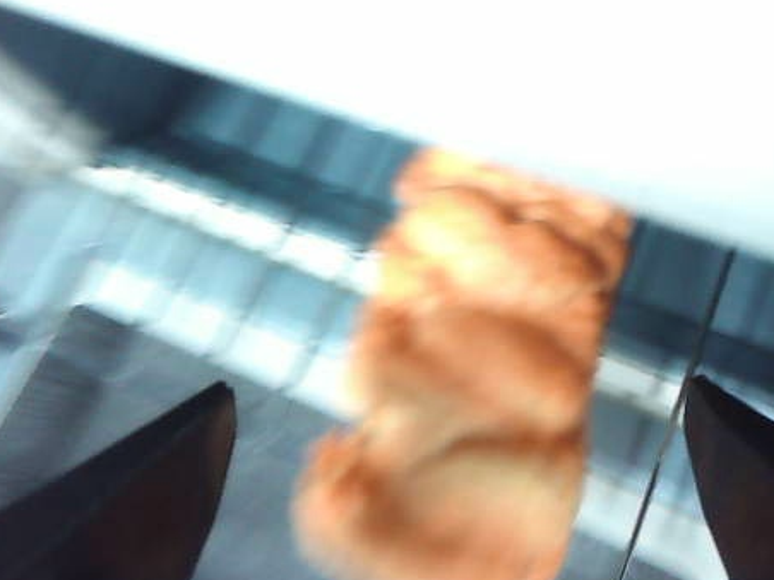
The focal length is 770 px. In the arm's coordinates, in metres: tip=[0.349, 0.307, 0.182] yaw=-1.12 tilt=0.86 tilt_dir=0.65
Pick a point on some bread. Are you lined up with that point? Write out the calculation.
Bread: at (480, 378)
Going straight down, the gripper lands at: (491, 435)
Error right in the image ≈ -0.003 m
Error up in the image ≈ 0.010 m
Image right, in the arm's axes = (cos(yaw), sin(yaw)) = (cos(-1.12), sin(-1.12)) = (0.436, -0.900)
Image up, in the arm's axes = (-sin(yaw), cos(yaw)) = (0.900, 0.436)
Move = error right * image right + error up * image up = -0.003 * (0.436, -0.900) + 0.010 * (0.900, 0.436) = (0.008, 0.007) m
New position = tip + move = (0.349, 0.307) + (0.008, 0.007) = (0.357, 0.314) m
Length of the move = sqrt(0.008^2 + 0.007^2) = 0.011 m
Lined up (within 0.02 m)? 0.011 < 0.02, so yes
